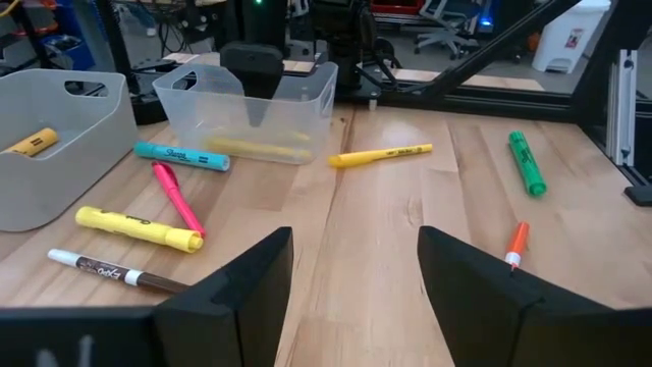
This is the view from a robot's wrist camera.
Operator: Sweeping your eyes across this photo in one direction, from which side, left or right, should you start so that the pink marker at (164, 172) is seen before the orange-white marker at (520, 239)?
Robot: left
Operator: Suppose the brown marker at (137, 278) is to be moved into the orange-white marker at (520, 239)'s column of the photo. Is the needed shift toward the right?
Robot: yes
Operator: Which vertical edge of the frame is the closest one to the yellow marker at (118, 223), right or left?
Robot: left
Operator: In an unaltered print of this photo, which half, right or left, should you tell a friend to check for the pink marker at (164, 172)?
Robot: left
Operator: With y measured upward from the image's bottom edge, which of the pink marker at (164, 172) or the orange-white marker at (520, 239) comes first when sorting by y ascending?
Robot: the orange-white marker
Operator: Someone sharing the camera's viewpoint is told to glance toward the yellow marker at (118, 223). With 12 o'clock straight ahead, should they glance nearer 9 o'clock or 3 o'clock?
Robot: 9 o'clock
